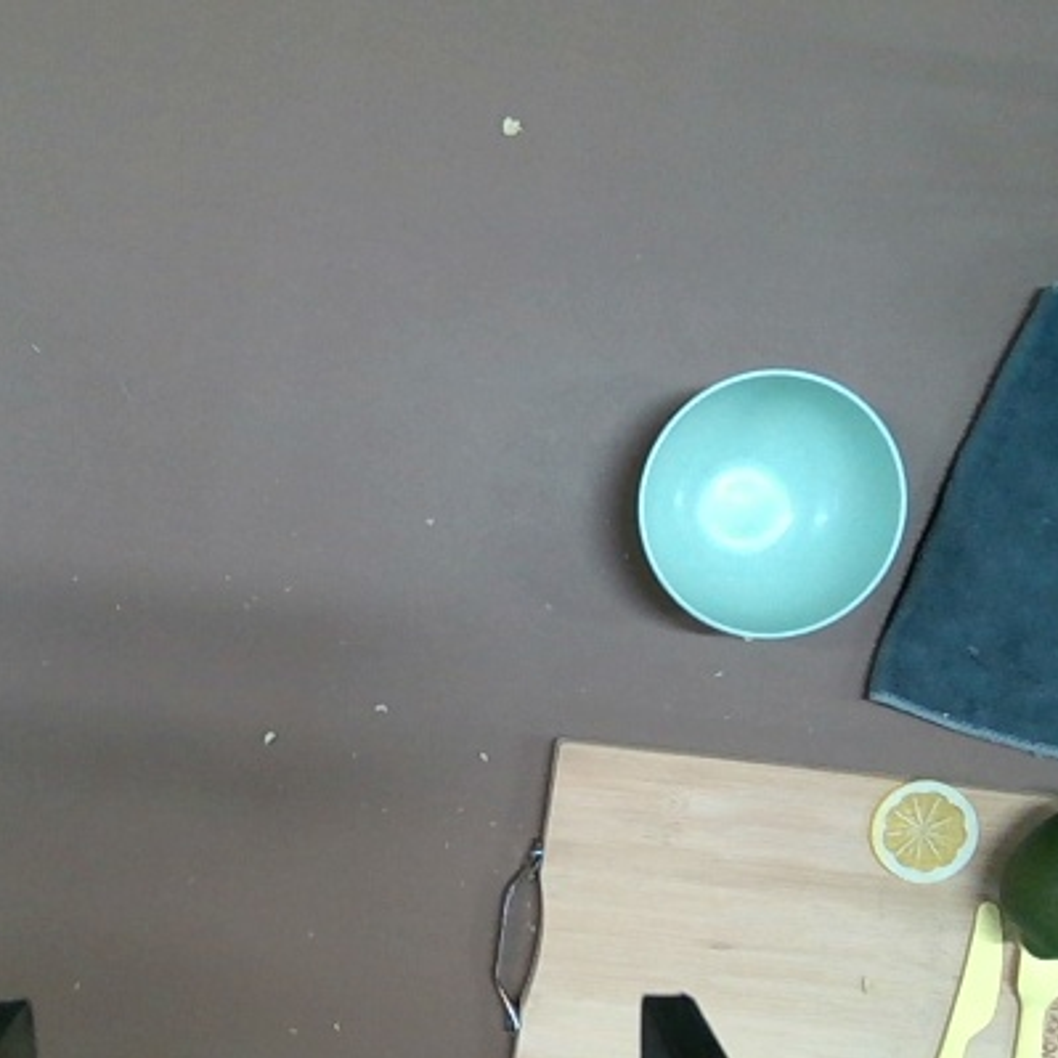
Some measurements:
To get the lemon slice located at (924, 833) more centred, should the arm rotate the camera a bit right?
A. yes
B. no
A.

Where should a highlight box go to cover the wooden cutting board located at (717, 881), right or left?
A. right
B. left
A.

